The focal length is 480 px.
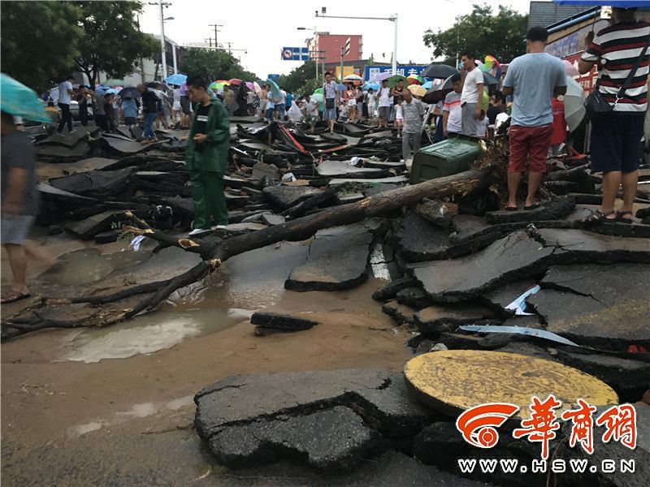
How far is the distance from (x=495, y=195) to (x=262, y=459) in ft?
14.4

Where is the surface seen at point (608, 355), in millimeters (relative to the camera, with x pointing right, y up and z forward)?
(1748, -688, 2934)

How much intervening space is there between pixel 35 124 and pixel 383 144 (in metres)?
10.6

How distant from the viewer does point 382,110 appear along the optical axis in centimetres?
1778

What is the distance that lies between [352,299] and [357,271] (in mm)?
437

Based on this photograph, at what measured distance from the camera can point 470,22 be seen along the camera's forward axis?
34.4m

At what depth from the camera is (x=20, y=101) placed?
3.21m

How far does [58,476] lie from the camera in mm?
2350

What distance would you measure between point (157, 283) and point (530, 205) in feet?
13.0

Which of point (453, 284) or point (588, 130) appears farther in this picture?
point (588, 130)

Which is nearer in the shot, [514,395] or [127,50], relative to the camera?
[514,395]

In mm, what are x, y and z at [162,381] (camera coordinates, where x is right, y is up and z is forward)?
(-1114, -947, 3258)

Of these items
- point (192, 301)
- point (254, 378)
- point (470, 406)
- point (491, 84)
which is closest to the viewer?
point (470, 406)

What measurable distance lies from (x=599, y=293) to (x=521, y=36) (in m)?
33.6

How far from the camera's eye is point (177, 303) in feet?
16.2

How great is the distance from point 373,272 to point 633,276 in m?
2.49

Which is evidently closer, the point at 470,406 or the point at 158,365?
the point at 470,406

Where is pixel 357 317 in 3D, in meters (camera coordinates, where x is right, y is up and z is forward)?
(0.29, -0.66, 4.26)

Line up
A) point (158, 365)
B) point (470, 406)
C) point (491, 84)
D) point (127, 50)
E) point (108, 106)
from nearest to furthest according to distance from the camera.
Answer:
point (470, 406) → point (158, 365) → point (491, 84) → point (108, 106) → point (127, 50)

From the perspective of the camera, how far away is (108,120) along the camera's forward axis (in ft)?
50.9

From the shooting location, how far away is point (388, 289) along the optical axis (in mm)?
4566

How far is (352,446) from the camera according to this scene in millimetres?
2328

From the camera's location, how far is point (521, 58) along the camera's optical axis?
15.7 feet
